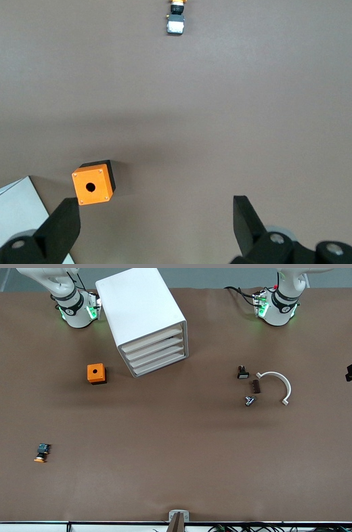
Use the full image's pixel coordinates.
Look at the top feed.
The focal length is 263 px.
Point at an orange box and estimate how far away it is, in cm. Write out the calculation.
Location: (93, 183)
Endpoints: (90, 163), (97, 203)
Size in pixels = √((97 − 90)² + (203 − 163)²) = 41 px
True size ≈ 9.0 cm
Depth = focal length × true size / size in pixels = 263 × 9.0 / 41 = 57.7 cm
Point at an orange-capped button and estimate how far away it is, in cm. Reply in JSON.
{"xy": [176, 16], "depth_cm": 56.5}
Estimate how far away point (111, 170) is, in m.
0.639
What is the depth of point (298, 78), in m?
0.603
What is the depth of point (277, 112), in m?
0.615
